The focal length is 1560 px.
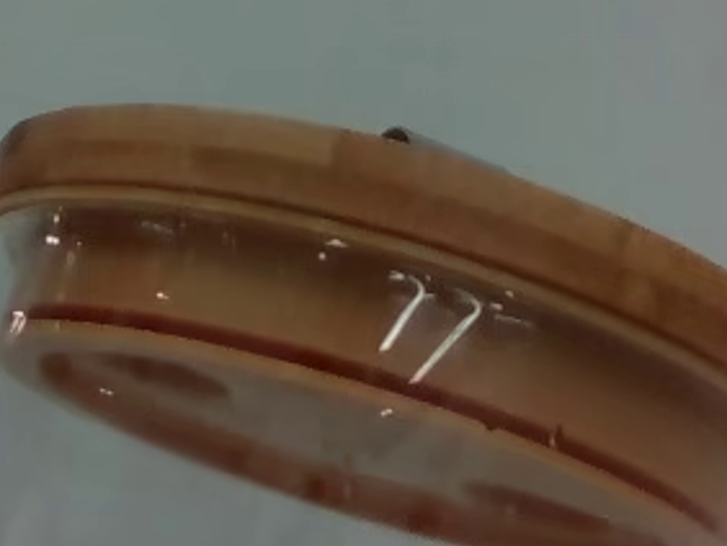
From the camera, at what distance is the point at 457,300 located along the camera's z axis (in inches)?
8.60

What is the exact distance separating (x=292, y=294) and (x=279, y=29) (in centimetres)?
27.1

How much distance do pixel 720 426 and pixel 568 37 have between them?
0.757ft

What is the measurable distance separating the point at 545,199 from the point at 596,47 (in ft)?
0.79

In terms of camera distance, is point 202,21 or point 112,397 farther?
point 202,21

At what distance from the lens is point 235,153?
0.716ft

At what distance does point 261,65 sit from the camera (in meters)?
0.48

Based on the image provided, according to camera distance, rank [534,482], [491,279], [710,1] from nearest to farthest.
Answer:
1. [491,279]
2. [534,482]
3. [710,1]

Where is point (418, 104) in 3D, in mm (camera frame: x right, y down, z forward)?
(16, -49, 456)

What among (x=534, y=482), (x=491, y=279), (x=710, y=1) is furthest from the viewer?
(x=710, y=1)

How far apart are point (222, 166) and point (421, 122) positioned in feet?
0.79

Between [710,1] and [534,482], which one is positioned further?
[710,1]

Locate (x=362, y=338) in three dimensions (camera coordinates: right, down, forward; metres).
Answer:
(0.000, 0.009, 0.221)

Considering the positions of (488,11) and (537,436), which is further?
(488,11)

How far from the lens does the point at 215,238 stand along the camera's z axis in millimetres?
225

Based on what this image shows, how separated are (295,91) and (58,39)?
9.3 centimetres

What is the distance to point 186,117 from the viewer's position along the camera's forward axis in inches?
8.76

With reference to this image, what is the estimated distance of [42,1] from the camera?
1.707 ft

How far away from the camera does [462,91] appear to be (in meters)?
0.45

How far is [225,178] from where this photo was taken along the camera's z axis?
219mm

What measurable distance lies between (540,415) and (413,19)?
0.26 m

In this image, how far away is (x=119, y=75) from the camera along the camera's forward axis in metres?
0.50

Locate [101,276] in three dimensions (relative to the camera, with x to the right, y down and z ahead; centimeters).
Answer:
(-4.0, 0.1, 23.8)
